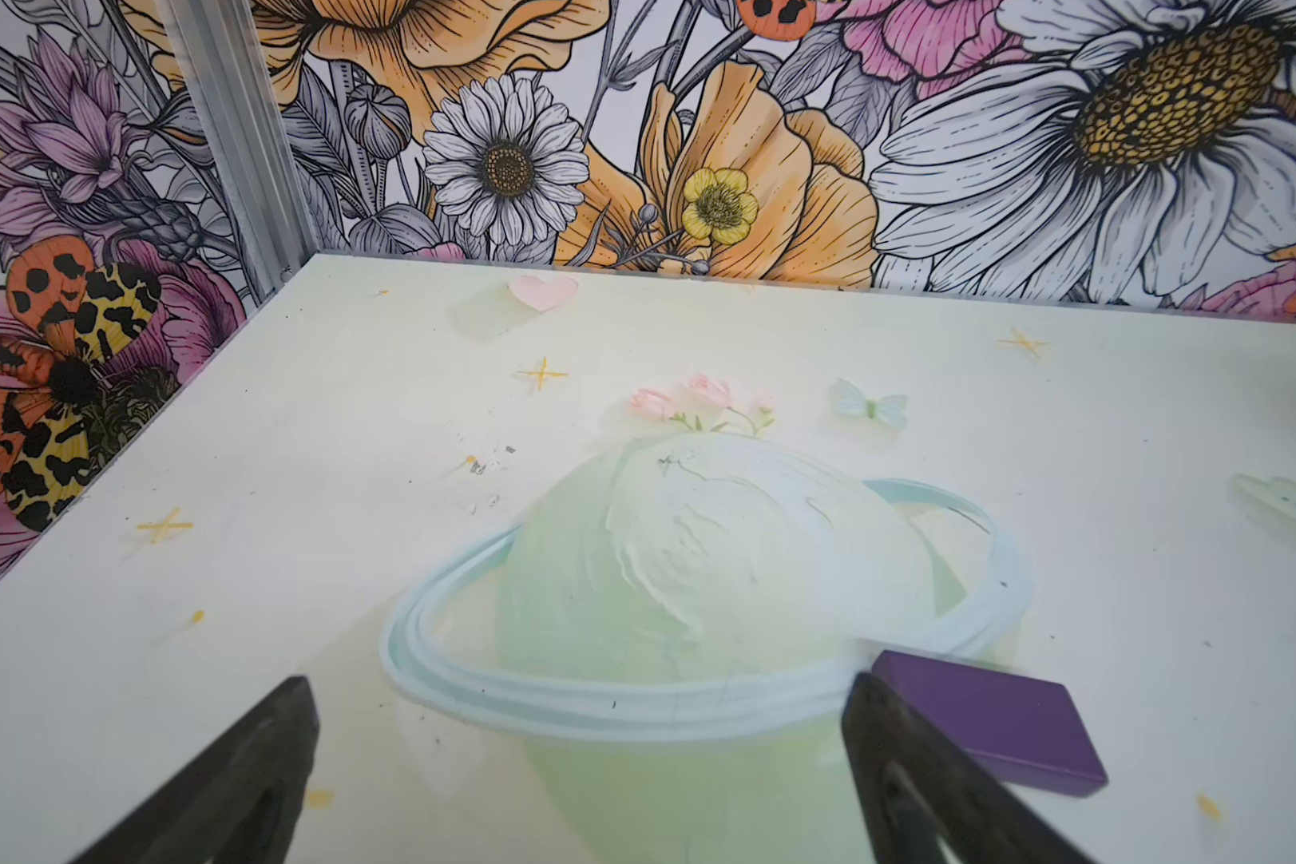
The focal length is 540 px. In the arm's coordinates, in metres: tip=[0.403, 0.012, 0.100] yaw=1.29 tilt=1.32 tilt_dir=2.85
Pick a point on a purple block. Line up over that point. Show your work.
Purple block: at (1000, 730)
Going straight down, the gripper lands at: (577, 848)
Gap right in the image ~ 0.139 m
Gap up in the image ~ 0.028 m
Image right, in the arm's axes = (cos(yaw), sin(yaw)) = (cos(1.29), sin(1.29)) = (0.277, 0.961)
Image up, in the arm's axes = (-sin(yaw), cos(yaw)) = (-0.961, 0.277)
Move = gap right * image right + gap up * image up = 0.139 * (0.277, 0.961) + 0.028 * (-0.961, 0.277) = (0.012, 0.141) m
New position = tip + move = (0.403, 0.012) + (0.012, 0.141) = (0.415, 0.153) m
Length of the move = sqrt(0.012**2 + 0.141**2) = 0.142 m
Already lined up (within 0.02 m)? 0.142 >= 0.02, so no
